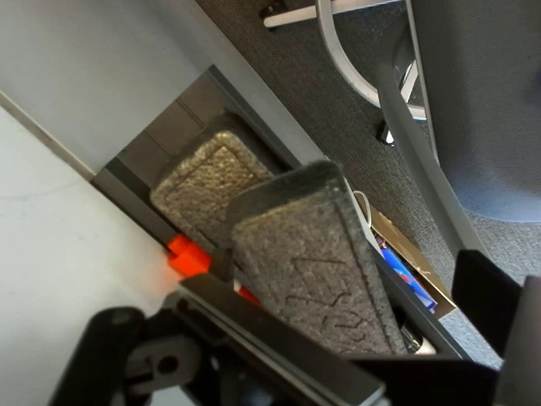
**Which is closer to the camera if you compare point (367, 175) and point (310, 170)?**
point (310, 170)

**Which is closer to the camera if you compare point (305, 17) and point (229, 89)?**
point (229, 89)

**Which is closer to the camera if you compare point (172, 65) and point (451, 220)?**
point (451, 220)

